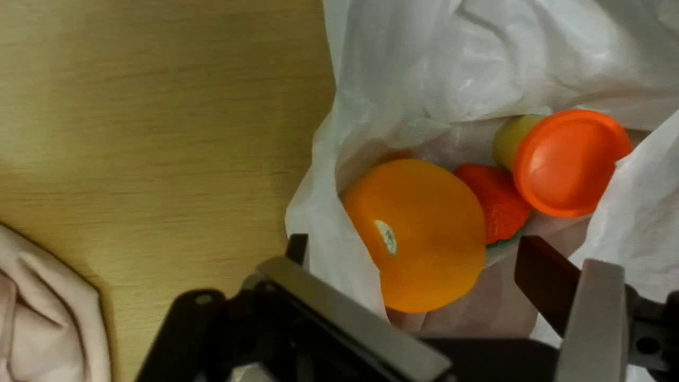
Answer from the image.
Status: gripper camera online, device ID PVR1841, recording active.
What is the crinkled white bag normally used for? It is used for carrying or holding items.
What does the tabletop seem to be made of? Wood or wood laminate
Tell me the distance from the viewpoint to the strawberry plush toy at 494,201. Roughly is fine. 21 cm
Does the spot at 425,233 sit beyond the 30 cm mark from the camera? nope
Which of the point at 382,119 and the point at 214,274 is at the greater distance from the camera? the point at 214,274
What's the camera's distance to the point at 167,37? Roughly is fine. 22 cm
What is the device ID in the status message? PVR1841
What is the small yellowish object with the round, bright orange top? It is a small tub with a lid.
